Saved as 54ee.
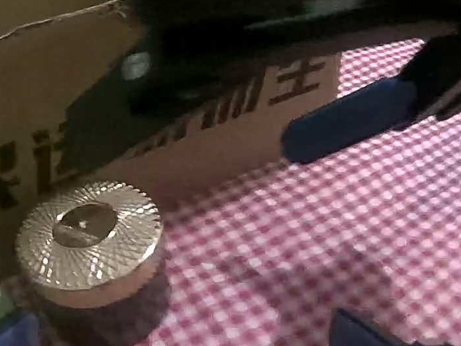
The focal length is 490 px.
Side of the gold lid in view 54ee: left.
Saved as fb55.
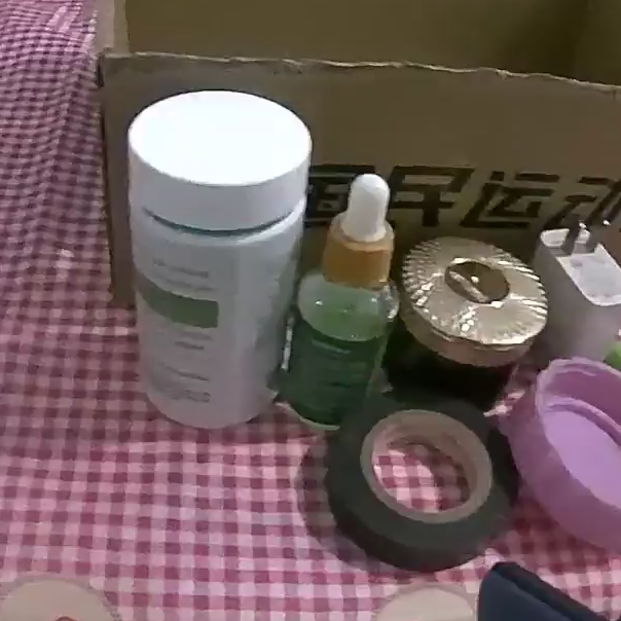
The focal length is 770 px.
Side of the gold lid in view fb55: right.
